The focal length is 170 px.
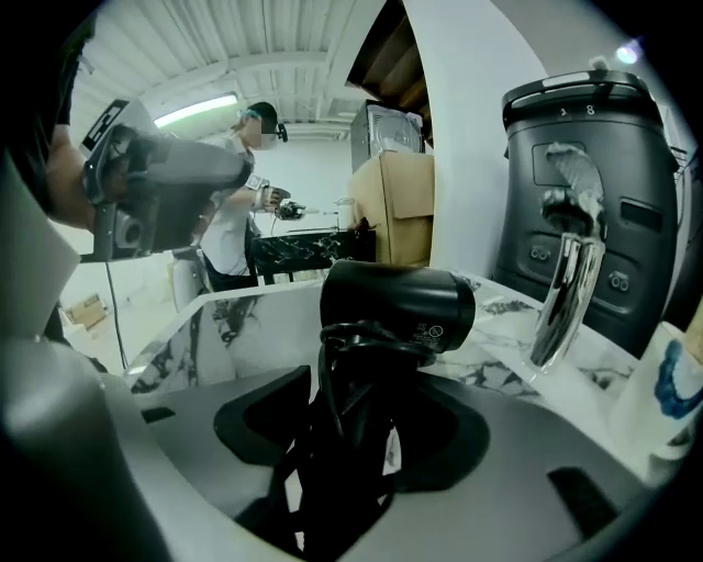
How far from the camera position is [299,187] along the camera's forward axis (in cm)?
260.4

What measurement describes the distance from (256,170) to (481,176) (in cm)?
321.9

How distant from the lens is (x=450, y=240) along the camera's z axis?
1.855ft

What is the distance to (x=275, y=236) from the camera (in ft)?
1.88

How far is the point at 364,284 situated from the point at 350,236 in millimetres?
589

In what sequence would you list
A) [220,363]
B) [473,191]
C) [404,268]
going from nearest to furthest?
[404,268]
[220,363]
[473,191]

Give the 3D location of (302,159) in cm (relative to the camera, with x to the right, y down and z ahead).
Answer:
(-88.3, -220.2, 243.8)

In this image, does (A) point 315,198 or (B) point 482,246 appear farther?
(A) point 315,198

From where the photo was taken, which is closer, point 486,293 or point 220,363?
point 220,363

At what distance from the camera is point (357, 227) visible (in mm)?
658

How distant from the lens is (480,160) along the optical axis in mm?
476

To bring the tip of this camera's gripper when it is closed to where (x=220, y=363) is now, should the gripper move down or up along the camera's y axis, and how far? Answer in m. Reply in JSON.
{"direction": "down", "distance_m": 0.057}

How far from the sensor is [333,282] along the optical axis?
11.3cm

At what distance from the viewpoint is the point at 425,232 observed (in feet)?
2.16

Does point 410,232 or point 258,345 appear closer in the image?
point 258,345

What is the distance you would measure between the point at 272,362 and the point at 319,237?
0.50 meters

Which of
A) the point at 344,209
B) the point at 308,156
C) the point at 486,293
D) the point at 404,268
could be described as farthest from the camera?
the point at 308,156

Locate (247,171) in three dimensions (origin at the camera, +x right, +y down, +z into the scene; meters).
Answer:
(-0.081, -0.087, 0.100)

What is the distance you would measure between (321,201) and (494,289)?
3.12m

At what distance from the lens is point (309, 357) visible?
259mm

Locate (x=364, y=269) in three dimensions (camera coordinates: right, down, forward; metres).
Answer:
(0.008, -0.011, 0.117)

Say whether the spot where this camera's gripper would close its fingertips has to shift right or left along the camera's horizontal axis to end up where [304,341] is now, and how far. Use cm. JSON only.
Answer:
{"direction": "left", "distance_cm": 6.8}

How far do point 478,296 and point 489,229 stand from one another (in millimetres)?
627

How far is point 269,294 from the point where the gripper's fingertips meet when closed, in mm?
149

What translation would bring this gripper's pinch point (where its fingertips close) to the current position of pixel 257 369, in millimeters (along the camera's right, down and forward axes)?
(-153, 90, 132)

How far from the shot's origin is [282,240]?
23.05 inches
